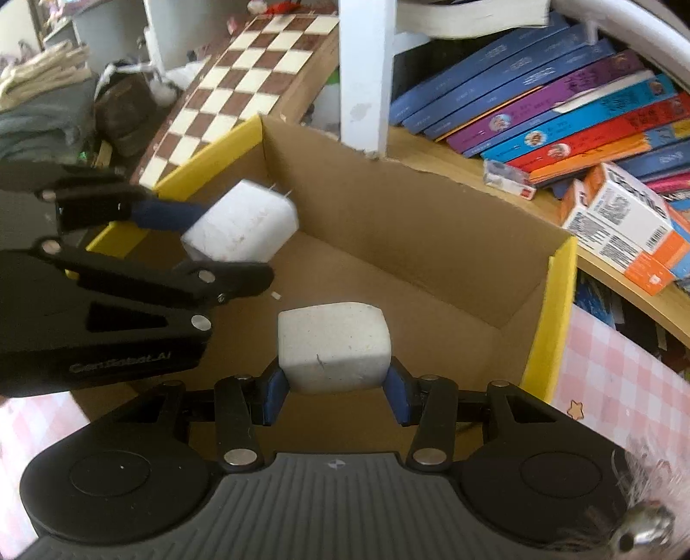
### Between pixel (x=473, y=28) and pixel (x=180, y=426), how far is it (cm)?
29.6

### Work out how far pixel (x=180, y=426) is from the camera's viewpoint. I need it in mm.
68

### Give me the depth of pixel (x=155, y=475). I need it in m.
0.045

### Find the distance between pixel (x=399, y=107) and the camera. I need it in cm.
31.3

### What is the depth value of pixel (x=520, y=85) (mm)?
219

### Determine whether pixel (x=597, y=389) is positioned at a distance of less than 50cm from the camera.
Yes.

